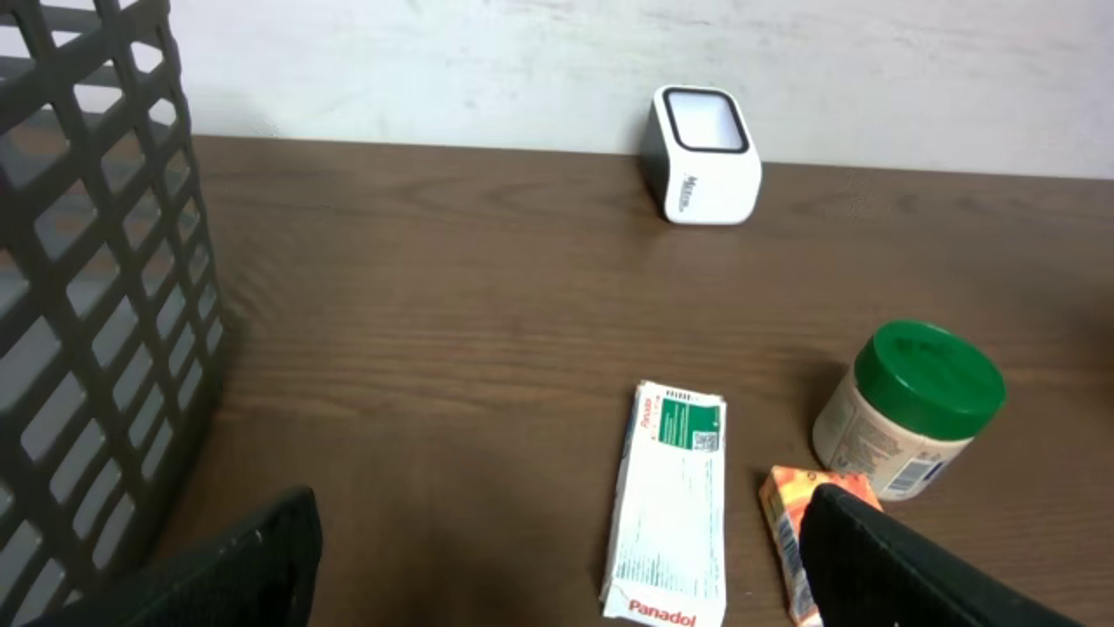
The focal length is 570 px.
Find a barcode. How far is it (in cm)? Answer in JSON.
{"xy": [914, 471], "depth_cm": 29.3}
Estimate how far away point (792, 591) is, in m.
0.268
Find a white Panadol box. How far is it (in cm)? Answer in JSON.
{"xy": [664, 577], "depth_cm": 25.1}
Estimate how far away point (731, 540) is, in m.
0.293
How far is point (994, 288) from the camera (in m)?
0.508
